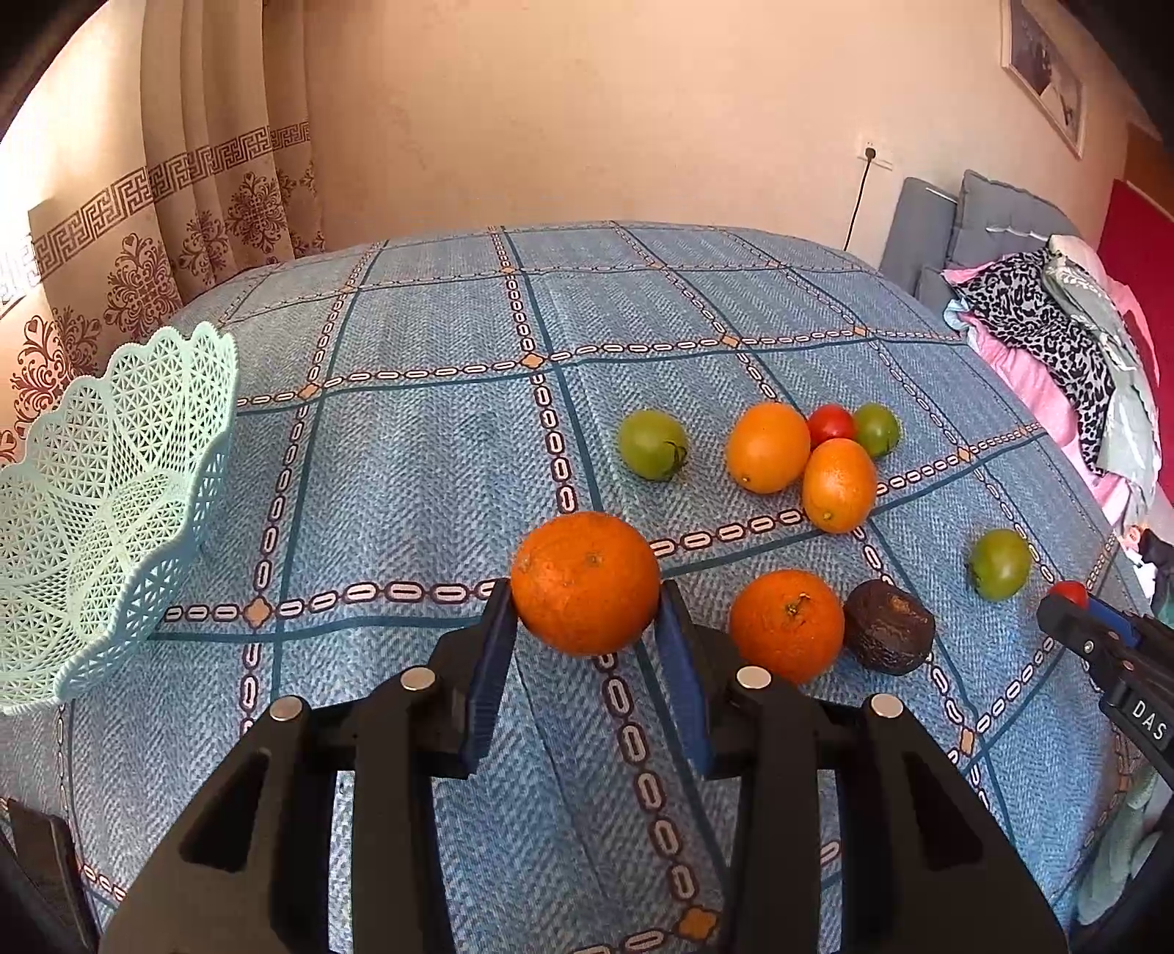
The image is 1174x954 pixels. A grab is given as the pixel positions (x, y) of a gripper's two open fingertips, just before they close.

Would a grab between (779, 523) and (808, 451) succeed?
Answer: Yes

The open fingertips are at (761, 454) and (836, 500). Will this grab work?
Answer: No

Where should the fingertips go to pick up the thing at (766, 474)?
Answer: [[718, 428], [875, 528]]

